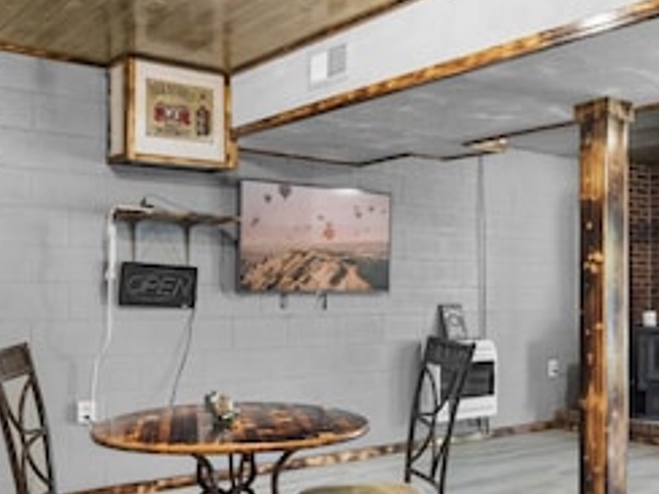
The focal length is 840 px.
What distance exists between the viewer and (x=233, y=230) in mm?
5380

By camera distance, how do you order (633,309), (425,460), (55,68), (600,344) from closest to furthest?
1. (600,344)
2. (55,68)
3. (425,460)
4. (633,309)

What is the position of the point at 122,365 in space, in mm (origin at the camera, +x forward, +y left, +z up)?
(4884, 1200, -702)

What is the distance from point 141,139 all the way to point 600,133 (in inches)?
96.3

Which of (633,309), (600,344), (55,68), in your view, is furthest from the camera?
(633,309)

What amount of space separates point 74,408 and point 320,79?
226 centimetres

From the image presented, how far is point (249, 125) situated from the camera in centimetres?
491

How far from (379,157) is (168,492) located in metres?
2.61

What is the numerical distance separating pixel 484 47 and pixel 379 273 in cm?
285

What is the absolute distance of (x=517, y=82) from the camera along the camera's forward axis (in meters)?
3.75

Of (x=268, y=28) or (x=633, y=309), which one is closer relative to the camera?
(x=268, y=28)

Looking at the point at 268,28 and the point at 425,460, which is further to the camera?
the point at 425,460

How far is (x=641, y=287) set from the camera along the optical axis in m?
8.07

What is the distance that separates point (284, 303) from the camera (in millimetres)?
5613

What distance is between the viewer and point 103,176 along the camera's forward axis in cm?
492

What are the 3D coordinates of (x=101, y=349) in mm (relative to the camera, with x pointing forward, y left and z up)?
(4814, 1304, -598)

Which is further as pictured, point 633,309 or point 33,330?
point 633,309

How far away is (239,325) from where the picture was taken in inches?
212

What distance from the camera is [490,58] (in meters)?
3.38

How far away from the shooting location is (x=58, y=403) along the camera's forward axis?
464cm

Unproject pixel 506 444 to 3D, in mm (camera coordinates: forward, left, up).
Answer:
(6428, -1385, -1548)

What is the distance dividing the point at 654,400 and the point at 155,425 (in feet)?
17.3

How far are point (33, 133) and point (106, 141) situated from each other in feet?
1.32
